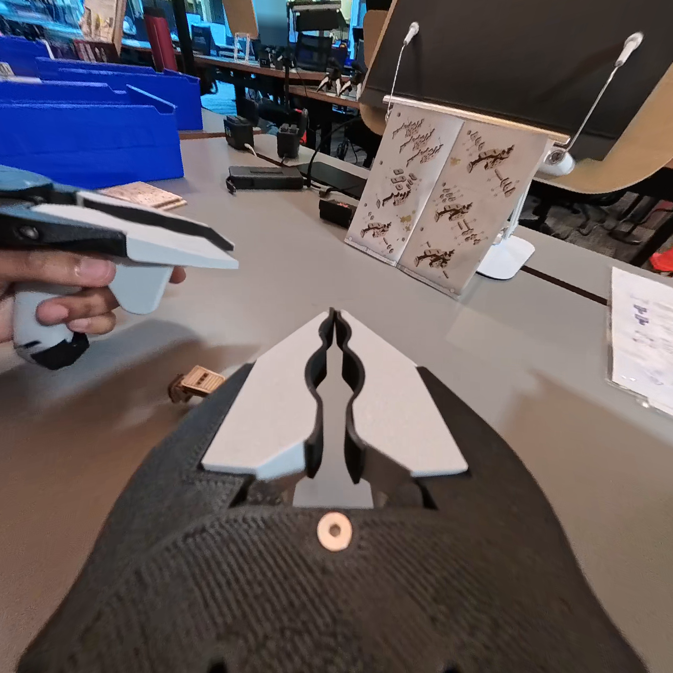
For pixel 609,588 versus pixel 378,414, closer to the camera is pixel 378,414.
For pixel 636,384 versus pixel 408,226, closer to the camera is pixel 636,384.
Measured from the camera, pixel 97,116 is 39 centimetres away.
